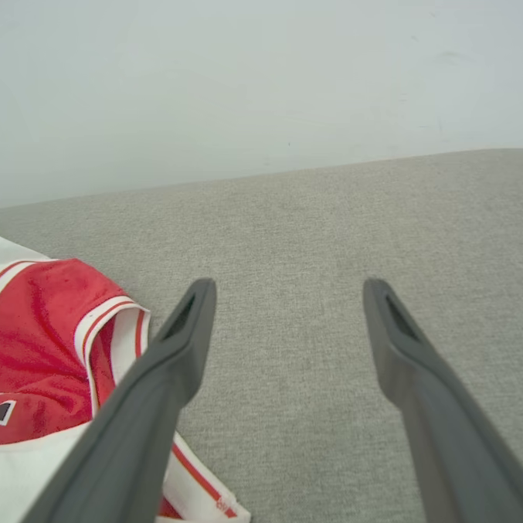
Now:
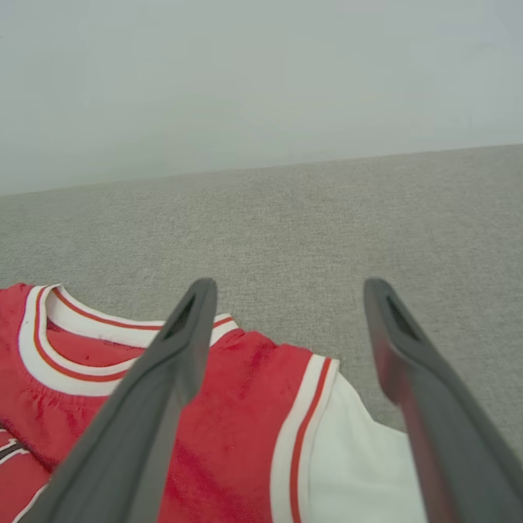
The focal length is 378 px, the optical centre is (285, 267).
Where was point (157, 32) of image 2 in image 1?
[132, 47]
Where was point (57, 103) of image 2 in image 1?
[34, 117]
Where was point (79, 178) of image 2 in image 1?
[58, 190]
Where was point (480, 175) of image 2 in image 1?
[446, 181]
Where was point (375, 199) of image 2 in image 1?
[345, 207]
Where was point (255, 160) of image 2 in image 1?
[233, 169]
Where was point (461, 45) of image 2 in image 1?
[428, 54]
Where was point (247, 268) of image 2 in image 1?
[221, 278]
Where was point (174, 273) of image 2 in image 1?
[150, 284]
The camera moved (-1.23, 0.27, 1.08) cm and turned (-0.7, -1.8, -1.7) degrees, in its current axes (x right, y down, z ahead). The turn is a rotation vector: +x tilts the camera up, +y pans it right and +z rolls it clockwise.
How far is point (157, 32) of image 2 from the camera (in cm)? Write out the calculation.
In image 1: (132, 47)
Lens distortion: small
Without the rotation = (132, 47) rotated by (0.7, 1.8, 1.7) degrees = (151, 39)
Shift in y = 39 - 32 = 7 px, too small to triangulate
Estimated depth ≈ 48.7 cm
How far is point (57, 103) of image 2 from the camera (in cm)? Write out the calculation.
In image 1: (34, 117)
Lens distortion: small
Without the rotation = (34, 117) rotated by (0.7, 1.8, 1.7) degrees = (54, 108)
Shift in y = 108 - 103 = 5 px, too small to triangulate
Estimated depth ≈ 54.7 cm
